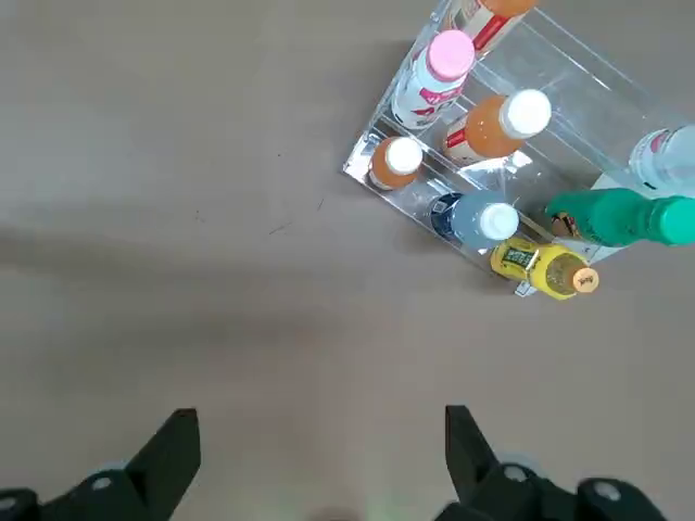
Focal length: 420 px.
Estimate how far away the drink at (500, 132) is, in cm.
42.0
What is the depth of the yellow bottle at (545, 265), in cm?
51.6
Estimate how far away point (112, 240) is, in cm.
66.7
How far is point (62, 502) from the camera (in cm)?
9.2
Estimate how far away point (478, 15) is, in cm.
36.2
